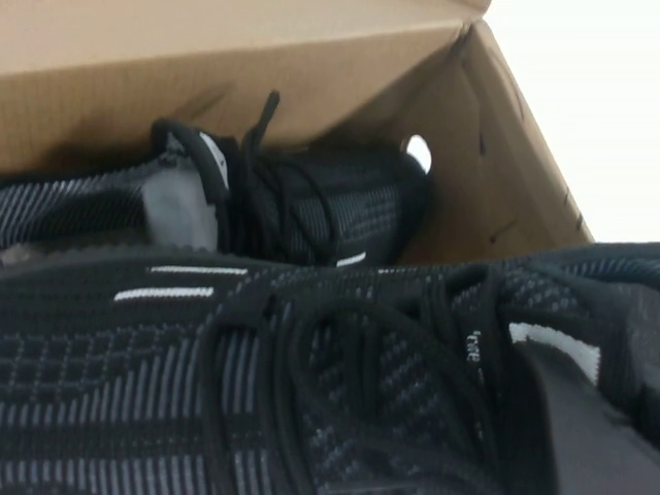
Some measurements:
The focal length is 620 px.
How far off is the box at (x=207, y=62) from whoever took this picture, in cm? The camera is 26 cm from the box at (x=207, y=62).
Farther one, the spot at pixel (x=381, y=223) or the spot at pixel (x=153, y=100)? I'd go with the spot at pixel (x=381, y=223).
Tell me how far into the scene the spot at pixel (x=411, y=228) sits, measured from the camera. Use cm. 36 cm, roughly.
Depth of the spot at pixel (x=156, y=170) from the viewer, in cm? It's roughly 28 cm from the lens.
From the camera's viewpoint, is the spot at pixel (x=281, y=234) closer in than the spot at pixel (x=372, y=240)? (yes/no) Yes
How far away from the viewer does the spot at pixel (x=152, y=218) sit, in cm? That's 30 cm.
Find the real distance, not the image one, between the spot at pixel (x=381, y=223) and the box at (x=207, y=62). Use cm. Approximately 13 cm.
